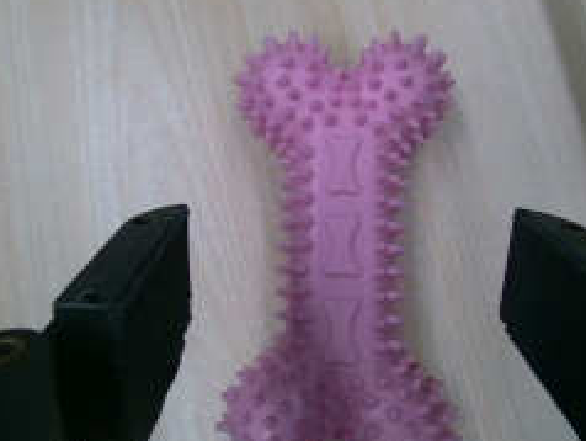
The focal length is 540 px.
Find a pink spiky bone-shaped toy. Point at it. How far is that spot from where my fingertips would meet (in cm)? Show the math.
Where the fingertips would meet: pixel (336, 233), depth ≈ 11.2 cm
Pink spiky bone-shaped toy: pixel (336, 388), depth ≈ 12.7 cm
Forward = object depth − fingertip depth = 12.7 − 11.2 = 1.5 cm
Right of the fingertips ≈ 0.1 cm
Down from the fingertips ≈ 3.8 cm
Total distance = √(forward² + right² + down²) = √(1.5² + 0.1² + 3.8²) = 4.1 cm
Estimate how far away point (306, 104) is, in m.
0.14
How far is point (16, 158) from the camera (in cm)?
17.1
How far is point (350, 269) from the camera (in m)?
0.13
